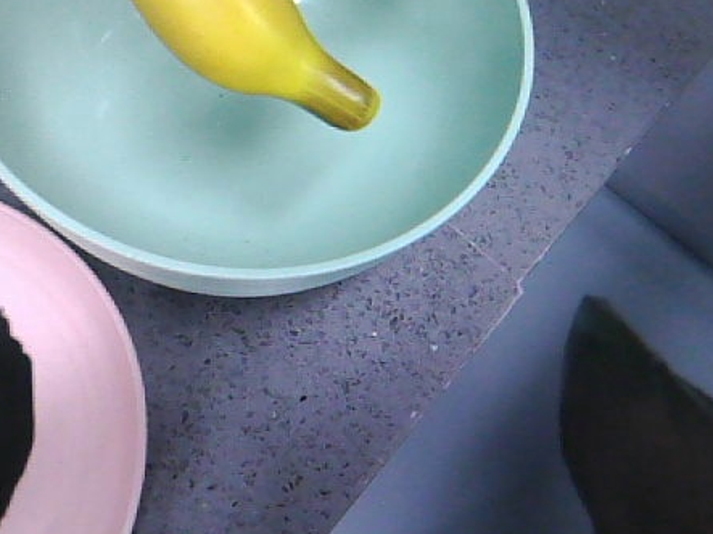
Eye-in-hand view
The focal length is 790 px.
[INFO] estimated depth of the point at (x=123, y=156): 30.6 cm
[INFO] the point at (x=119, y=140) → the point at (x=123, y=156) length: 0.8 cm
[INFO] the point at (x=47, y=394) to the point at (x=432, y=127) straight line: 17.2 cm
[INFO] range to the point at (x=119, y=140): 30.9 cm
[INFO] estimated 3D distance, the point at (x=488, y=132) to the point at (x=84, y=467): 17.7 cm
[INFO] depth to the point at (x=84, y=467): 27.0 cm
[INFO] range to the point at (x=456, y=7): 30.2 cm
